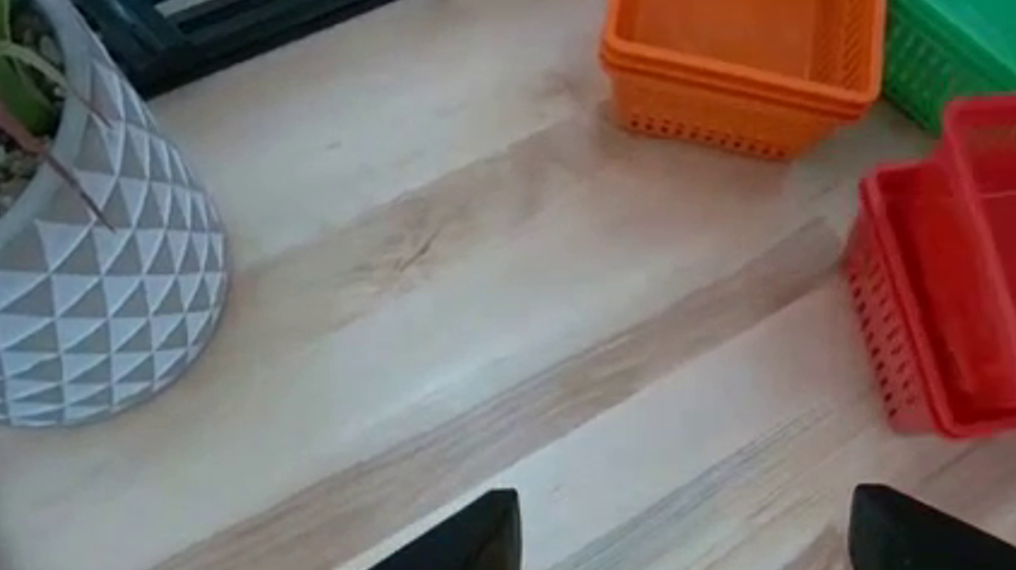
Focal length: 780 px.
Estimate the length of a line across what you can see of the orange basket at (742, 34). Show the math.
Physical span ≈ 11.4 cm
Opposite edges: (600, 52), (882, 52)
Span in pixels = 882 - 600 = 282 px
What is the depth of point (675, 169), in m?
0.370
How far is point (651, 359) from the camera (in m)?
0.342
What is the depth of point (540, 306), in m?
0.342
